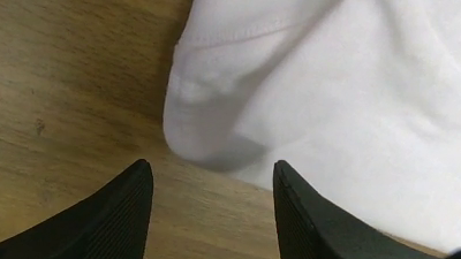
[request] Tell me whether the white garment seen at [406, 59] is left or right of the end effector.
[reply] right
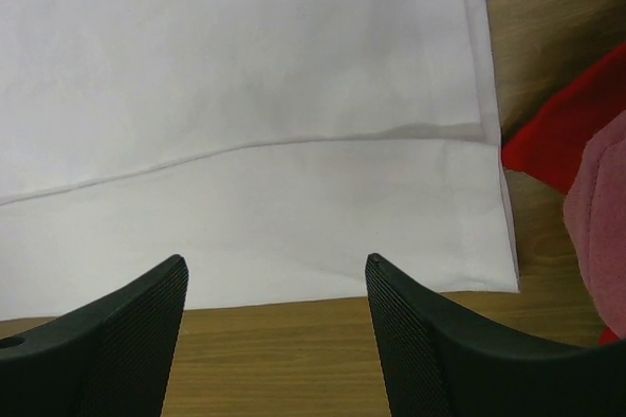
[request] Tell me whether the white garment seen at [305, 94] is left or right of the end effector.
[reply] right
